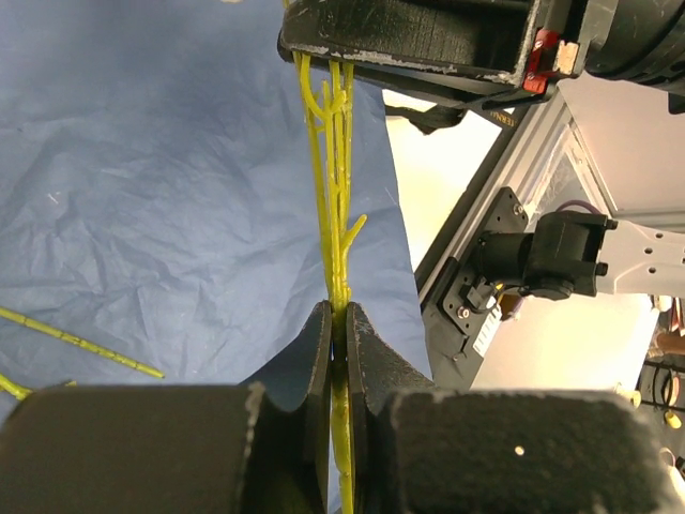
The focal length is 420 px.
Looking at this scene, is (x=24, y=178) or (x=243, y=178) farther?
(x=243, y=178)

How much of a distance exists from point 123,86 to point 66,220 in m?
0.102

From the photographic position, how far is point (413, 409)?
33mm

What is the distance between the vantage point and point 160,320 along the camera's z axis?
0.315 meters

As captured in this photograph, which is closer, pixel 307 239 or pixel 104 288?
pixel 104 288

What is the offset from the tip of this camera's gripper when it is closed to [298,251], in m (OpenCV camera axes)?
(-0.041, -0.028, 0.230)

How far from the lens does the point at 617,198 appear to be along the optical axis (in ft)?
2.421

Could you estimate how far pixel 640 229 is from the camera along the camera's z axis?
38.9cm

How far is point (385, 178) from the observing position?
1.383 ft

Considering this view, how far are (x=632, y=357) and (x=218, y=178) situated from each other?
2.825 feet

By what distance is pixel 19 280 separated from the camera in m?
0.264

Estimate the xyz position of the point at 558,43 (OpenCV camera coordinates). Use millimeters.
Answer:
(68, -70, 132)

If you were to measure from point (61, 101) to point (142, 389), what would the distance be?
318 millimetres

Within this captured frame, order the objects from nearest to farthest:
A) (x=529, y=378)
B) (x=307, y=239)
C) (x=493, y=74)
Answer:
(x=493, y=74), (x=307, y=239), (x=529, y=378)

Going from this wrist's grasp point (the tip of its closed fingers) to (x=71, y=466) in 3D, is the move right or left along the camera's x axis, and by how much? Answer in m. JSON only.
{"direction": "left", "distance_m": 0.018}

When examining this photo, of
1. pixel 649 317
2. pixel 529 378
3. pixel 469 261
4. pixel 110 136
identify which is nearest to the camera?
pixel 110 136

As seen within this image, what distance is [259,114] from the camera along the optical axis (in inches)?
13.85

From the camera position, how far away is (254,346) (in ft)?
1.177

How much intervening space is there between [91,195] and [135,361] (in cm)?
12.2

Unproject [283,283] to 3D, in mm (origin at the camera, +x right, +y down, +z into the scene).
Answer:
(-55, 17, 373)

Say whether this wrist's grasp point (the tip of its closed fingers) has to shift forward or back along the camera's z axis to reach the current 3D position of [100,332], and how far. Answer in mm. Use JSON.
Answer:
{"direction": "forward", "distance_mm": 142}

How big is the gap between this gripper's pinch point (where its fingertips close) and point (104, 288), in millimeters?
220

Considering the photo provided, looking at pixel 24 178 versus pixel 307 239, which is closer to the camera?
pixel 24 178

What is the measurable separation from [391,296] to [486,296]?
0.162m

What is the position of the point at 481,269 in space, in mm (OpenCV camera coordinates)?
(166, 7, 512)

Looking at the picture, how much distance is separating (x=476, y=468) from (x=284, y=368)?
0.202 feet

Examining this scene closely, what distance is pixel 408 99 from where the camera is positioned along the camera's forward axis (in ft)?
1.490
